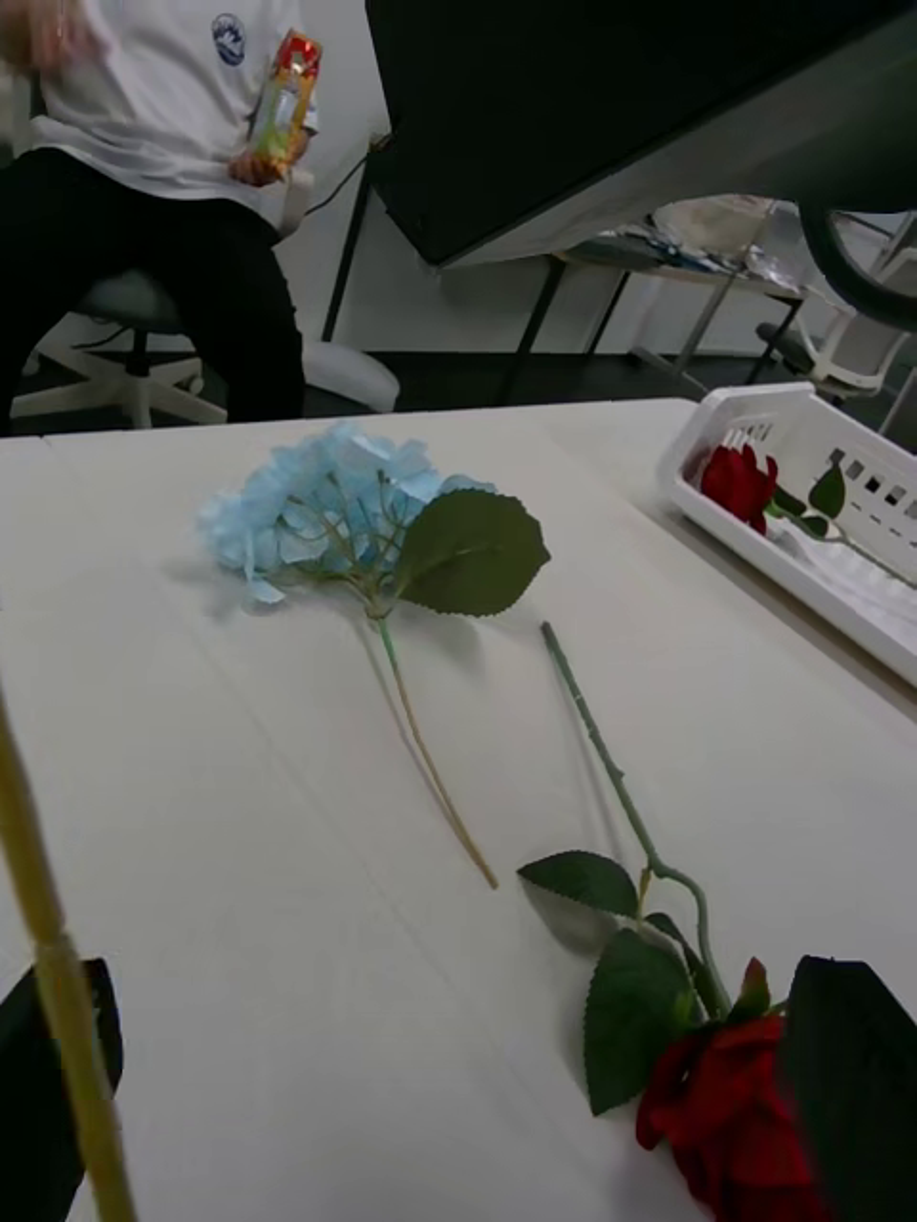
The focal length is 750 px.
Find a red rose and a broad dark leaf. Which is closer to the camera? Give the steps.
Red rose: pixel (736, 482), depth ≈ 68.9 cm
Broad dark leaf: pixel (591, 881), depth ≈ 34.3 cm
Compare the depths: 34.3 < 68.9
Closer to the camera: broad dark leaf
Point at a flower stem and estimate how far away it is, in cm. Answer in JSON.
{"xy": [549, 634], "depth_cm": 51.0}
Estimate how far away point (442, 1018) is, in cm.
29.2
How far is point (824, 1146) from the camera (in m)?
0.089
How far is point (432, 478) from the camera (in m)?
0.459
